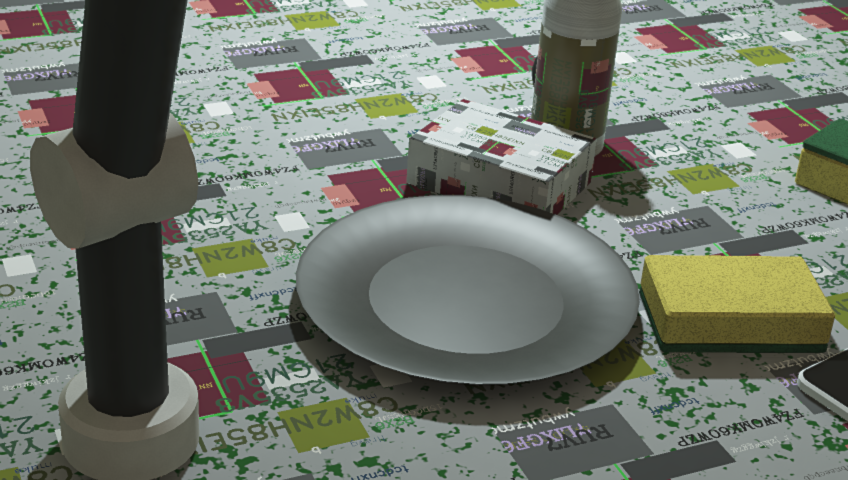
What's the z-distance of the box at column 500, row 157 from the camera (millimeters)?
980
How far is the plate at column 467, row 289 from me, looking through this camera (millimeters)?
895
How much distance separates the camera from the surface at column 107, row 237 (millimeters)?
659
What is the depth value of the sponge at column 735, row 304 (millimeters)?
852
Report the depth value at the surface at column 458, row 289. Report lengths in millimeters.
895
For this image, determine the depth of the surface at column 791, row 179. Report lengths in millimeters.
1058
